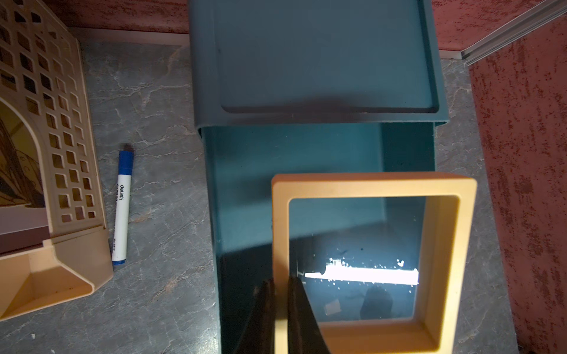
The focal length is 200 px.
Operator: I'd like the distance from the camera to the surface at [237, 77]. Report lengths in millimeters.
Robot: 113
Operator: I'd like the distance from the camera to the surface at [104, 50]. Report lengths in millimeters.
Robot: 294
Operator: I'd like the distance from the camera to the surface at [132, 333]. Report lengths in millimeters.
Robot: 273
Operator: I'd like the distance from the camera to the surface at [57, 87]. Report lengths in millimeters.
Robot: 234
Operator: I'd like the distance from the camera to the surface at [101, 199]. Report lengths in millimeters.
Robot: 272
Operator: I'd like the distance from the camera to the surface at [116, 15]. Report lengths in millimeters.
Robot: 299
